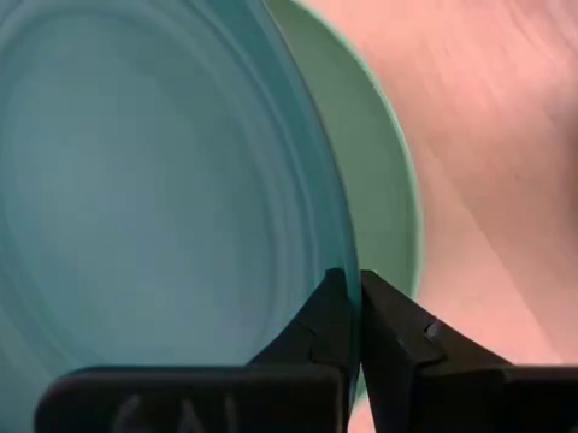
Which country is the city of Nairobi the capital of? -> Nairobi is the capital of Kenya.
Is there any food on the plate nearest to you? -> No, it's empty
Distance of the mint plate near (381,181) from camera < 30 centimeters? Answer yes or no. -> Yes.
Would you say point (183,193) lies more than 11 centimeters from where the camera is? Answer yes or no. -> Yes.
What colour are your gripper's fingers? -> Your gripper's fingers are black.
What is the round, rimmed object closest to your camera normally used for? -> Serving food
